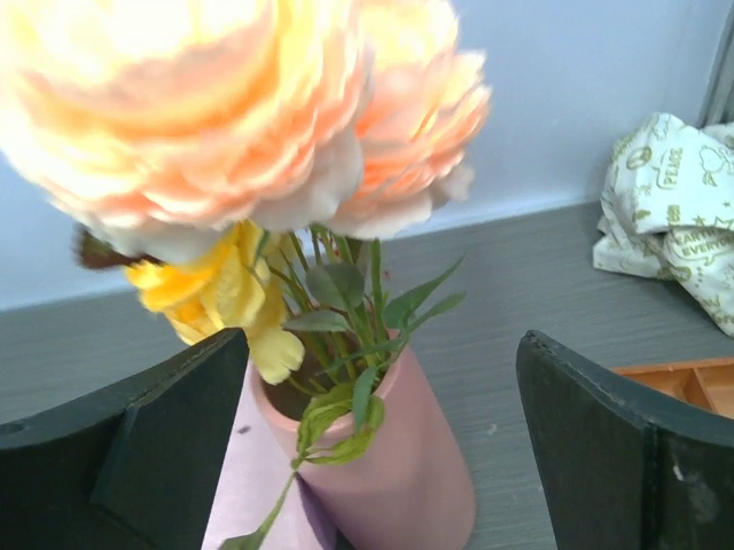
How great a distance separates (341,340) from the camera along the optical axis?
251 mm

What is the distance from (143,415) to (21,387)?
0.768m

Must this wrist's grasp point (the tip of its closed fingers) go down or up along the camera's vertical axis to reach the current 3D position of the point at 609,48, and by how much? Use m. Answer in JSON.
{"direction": "up", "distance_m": 0.277}

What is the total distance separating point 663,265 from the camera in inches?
21.04

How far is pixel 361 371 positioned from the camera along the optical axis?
0.255 metres

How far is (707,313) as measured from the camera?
1.714 ft

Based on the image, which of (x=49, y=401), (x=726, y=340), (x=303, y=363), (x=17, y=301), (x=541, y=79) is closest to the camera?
(x=303, y=363)

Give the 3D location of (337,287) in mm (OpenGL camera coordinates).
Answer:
(-12, -5, -209)

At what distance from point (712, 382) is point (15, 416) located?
828 mm

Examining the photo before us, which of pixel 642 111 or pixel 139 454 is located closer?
pixel 139 454

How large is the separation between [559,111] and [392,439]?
0.501m

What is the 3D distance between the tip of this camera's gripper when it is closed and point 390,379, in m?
0.107

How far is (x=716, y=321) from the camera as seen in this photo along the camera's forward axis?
1.644 feet

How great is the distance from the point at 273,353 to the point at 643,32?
1.829 ft

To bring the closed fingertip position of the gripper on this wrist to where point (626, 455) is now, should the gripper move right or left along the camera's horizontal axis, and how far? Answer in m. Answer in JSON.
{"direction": "right", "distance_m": 0.040}

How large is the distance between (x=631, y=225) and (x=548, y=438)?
494 millimetres

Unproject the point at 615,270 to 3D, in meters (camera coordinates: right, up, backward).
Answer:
(0.301, 0.005, -0.586)

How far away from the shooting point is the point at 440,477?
1.090 feet

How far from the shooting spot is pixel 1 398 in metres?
0.700

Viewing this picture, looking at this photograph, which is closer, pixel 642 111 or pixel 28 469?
pixel 28 469

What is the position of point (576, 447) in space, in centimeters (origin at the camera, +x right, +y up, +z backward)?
(4.4, -3.6, -10.2)

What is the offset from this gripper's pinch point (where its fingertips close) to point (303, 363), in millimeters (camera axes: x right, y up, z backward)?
(-37, -27, -114)

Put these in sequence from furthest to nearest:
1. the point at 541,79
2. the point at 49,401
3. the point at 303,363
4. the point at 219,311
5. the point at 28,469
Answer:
the point at 49,401 > the point at 541,79 > the point at 303,363 > the point at 219,311 > the point at 28,469

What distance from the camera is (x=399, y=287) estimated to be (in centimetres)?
65.7

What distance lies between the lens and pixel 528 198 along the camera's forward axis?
69.1 cm

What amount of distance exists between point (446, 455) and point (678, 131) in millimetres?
432

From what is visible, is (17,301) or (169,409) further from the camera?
(17,301)
